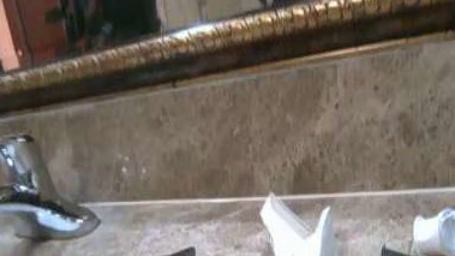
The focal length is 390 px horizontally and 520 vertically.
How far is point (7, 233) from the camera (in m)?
0.610
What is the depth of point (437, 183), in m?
0.434
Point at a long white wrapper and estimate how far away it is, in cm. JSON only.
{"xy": [298, 252], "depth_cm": 33.9}
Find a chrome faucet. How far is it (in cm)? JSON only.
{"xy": [12, 198], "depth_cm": 50.9}
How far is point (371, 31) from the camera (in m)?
0.422
